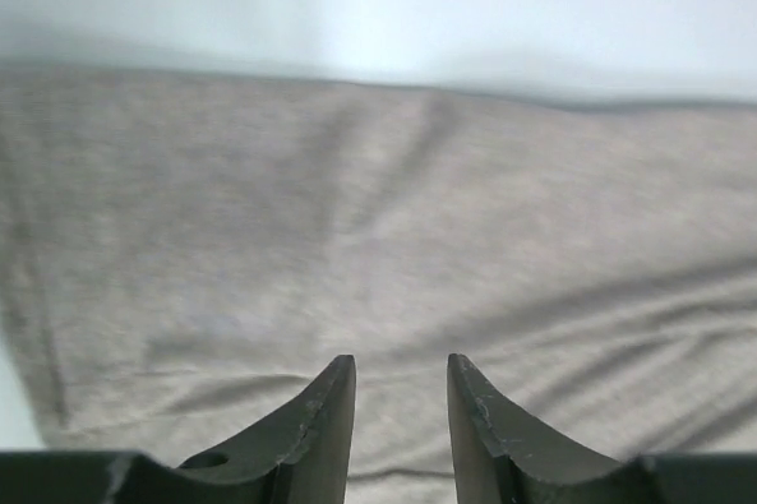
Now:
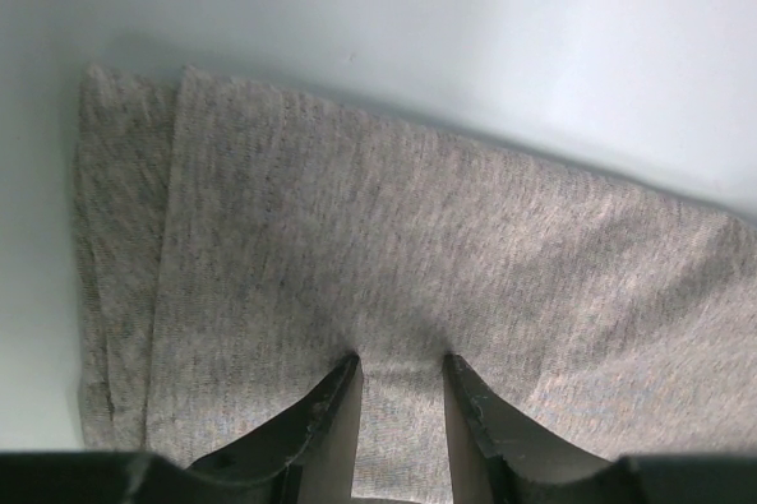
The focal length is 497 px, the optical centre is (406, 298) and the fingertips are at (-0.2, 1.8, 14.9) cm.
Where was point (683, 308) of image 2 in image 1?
[426, 165]
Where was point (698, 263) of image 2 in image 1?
[424, 130]
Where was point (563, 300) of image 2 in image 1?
[324, 177]
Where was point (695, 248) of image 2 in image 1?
[415, 119]
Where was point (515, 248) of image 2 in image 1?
[270, 147]
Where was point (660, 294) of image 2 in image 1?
[404, 158]
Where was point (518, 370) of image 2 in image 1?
[311, 236]
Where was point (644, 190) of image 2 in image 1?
[350, 86]
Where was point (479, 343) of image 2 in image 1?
[274, 223]
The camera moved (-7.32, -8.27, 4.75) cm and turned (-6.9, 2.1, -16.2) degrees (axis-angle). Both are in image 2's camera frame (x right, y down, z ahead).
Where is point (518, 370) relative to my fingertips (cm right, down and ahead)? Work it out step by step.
Match in image 1: (311, 236)
Lens distortion: small
With the camera's turn undone = (311, 236) rotated by (6.9, -2.1, 16.2) degrees = (320, 146)
Parallax in y = 146 - 370 = -224 px
Pixels from centre = 146 - 298 = -152 px
Depth = (focal length * move down - pixels from centre * move ahead) / parallax = (497 * (-8.27) - (-152) * 4.75) / (-224) = (-4110.19 - (-722)) / (-224) = -3388.19 / (-224) = 15.1 cm
Right of the camera = (x - centre x) * depth / focal length = (518 - 406) * 15.1 / 497 = 3.4 cm
Down from the camera = (y - centre y) * depth / focal length = (370 - 298) * 15.1 / 497 = 2.2 cm
From the fingertips = (right, down, depth) - fingertips = (3.4, 2.2, 15.1) - (-0.2, 1.8, 14.9) = (3.6, 0.4, 0.2) cm
Between the fingers? maybe
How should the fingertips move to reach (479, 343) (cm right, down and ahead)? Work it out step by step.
Match in image 1: (274, 223)
Lens distortion: small
With the camera's turn undone = (274, 223) rotated by (6.9, -2.1, 16.2) degrees = (286, 122)
Parallax in y = 122 - 343 = -221 px
Pixels from centre = 122 - 298 = -176 px
Depth = (focal length * move down - pixels from centre * move ahead) / parallax = (497 * (-8.27) - (-176) * 4.75) / (-221) = (-4110.19 - (-836)) / (-221) = -3274.19 / (-221) = 14.8 cm
Right of the camera = (x - centre x) * depth / focal length = (479 - 406) * 14.8 / 497 = 2.2 cm
Down from the camera = (y - centre y) * depth / focal length = (343 - 298) * 14.8 / 497 = 1.3 cm
From the fingertips = (right, down, depth) - fingertips = (2.2, 1.3, 14.8) - (-0.2, 1.8, 14.9) = (2.4, -0.5, -0.1) cm
Between the fingers? maybe
